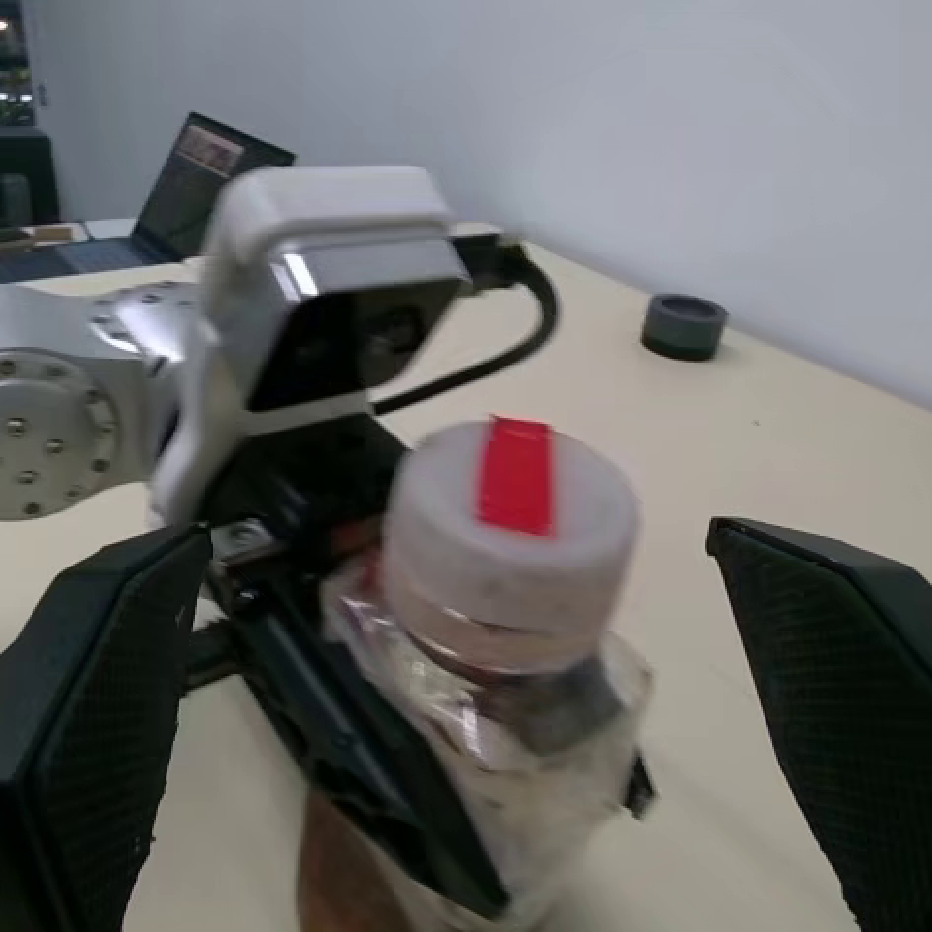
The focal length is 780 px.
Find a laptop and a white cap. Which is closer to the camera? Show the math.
Laptop: at (211, 152), depth ≈ 117.8 cm
White cap: at (497, 596), depth ≈ 12.0 cm
Depths: 12.0 < 117.8
Answer: white cap
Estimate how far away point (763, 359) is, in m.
0.667
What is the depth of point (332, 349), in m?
0.159
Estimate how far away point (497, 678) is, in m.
0.131
